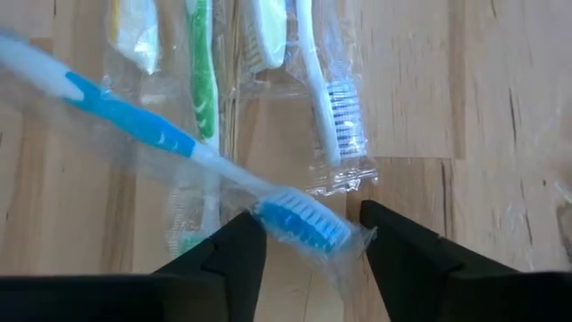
Pushing the blue toothbrush at pixel column 134, row 116 leftward: does that bring it nearer the image centre? no
Say the blue toothbrush at pixel column 134, row 116 is blown rightward. Does it drift toward the edge or the middle of the image? the middle
